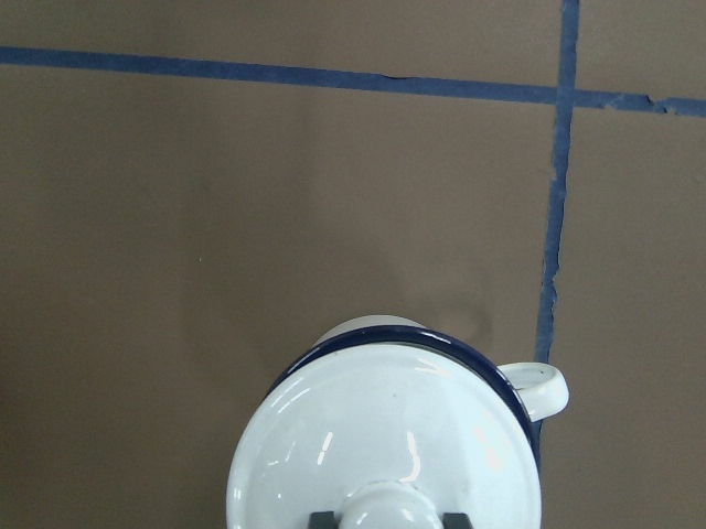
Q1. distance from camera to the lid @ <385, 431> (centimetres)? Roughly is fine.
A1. 15 centimetres.

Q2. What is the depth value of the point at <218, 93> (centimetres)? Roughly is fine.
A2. 29 centimetres.

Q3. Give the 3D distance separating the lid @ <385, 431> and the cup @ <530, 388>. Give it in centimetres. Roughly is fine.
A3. 9 centimetres.

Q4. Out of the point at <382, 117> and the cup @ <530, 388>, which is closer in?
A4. The cup @ <530, 388>.

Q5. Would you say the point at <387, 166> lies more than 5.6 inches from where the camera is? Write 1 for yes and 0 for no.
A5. 1

